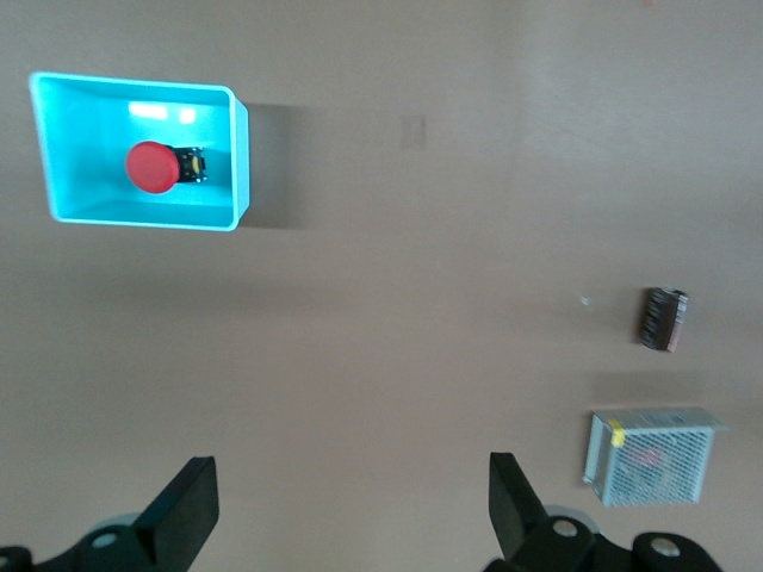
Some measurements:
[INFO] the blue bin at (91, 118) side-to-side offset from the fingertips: left: 9.6 inches
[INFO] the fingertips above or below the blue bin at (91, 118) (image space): below
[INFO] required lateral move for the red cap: left
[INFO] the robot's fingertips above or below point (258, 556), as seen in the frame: above
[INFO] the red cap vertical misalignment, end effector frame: up: 5.6 inches
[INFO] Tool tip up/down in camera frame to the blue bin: up
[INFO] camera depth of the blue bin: 15.5 inches
